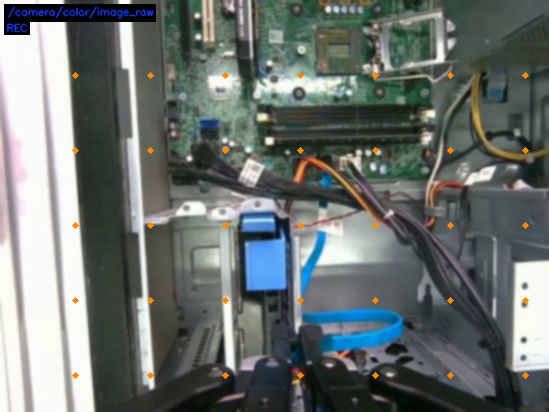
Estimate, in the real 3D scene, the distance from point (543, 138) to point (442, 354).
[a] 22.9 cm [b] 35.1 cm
[a] 22.9 cm
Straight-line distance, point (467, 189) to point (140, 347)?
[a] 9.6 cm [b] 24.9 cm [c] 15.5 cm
[b] 24.9 cm
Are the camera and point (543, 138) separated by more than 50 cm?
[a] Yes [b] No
[b] No
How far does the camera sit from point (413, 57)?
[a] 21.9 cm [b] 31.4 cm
[b] 31.4 cm
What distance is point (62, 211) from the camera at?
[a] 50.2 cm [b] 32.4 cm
[b] 32.4 cm
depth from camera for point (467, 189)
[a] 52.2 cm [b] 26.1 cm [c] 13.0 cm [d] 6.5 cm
[b] 26.1 cm
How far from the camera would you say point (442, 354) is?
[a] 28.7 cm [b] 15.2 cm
[a] 28.7 cm
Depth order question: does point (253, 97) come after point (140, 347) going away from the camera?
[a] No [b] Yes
[b] Yes
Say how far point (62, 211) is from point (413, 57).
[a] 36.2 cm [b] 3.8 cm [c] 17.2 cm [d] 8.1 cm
[a] 36.2 cm
